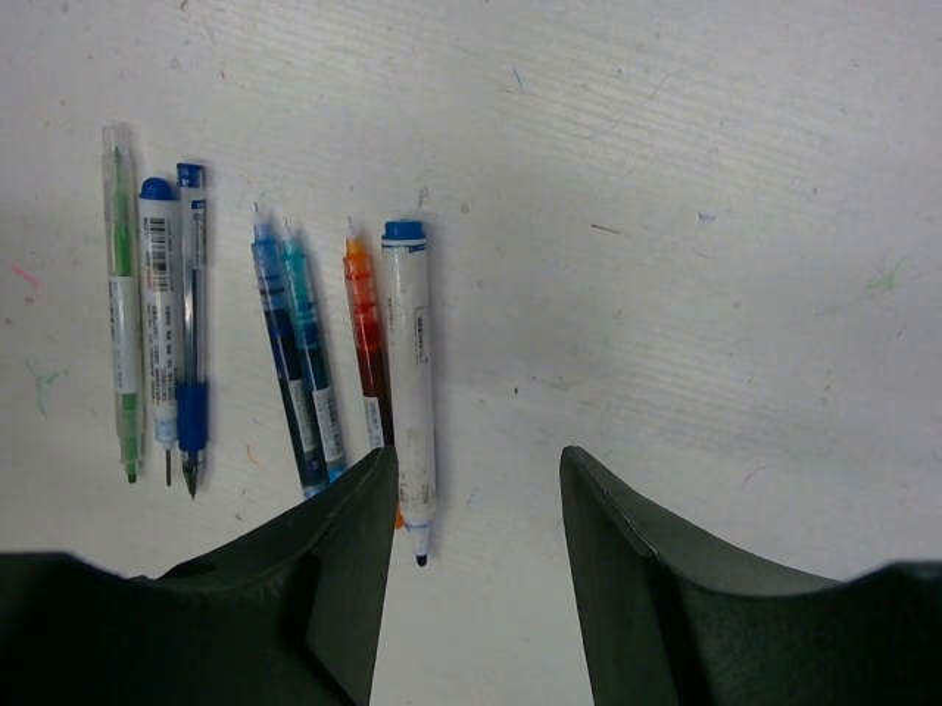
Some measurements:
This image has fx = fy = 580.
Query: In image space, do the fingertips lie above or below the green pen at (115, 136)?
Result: below
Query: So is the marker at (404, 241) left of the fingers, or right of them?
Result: left
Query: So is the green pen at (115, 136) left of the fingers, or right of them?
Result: left
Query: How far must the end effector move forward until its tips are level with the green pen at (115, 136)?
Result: 10.9cm
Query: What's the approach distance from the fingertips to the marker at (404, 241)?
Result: 7.1cm
